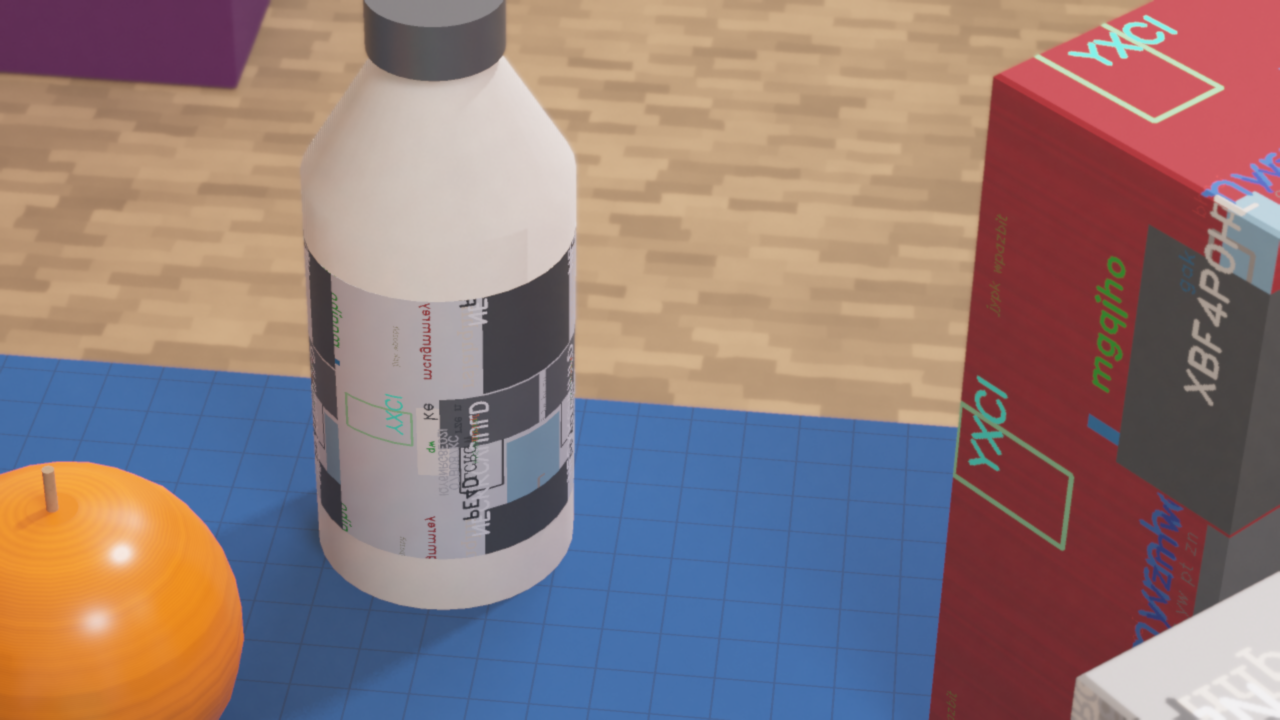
- Compute the depth of the bottle at <441, 314> in camera coordinates.
A) 131 centimetres
B) 67 centimetres
C) 35 centimetres
D) 253 centimetres
- B) 67 centimetres
- whats closer to the camera the spot at pixel <126, 641> or the spot at pixel <669, 359>
A) the spot at pixel <126, 641>
B) the spot at pixel <669, 359>
- A) the spot at pixel <126, 641>
- Let me know the depth of the spot at pixel <824, 393>.
A) 188 centimetres
B) 90 centimetres
- A) 188 centimetres
- please estimate depth for the spot at pixel <119, 157>
A) 208 centimetres
B) 390 centimetres
C) 733 centimetres
- A) 208 centimetres
- how far away is the spot at pixel <1159, 337> from the camera in this shot
A) 57 centimetres
B) 33 centimetres
- A) 57 centimetres
- distance camera the spot at pixel <1045, 45>
A) 454 centimetres
B) 221 centimetres
- B) 221 centimetres
- Give the 3D distance separating the spot at pixel <126, 641> and the bottle at <441, 314>.
A) 21 centimetres
B) 10 centimetres
C) 95 centimetres
D) 44 centimetres
- B) 10 centimetres
- Camera distance of the spot at pixel <1079, 638>?
A) 146 centimetres
B) 223 centimetres
C) 95 centimetres
D) 62 centimetres
- D) 62 centimetres
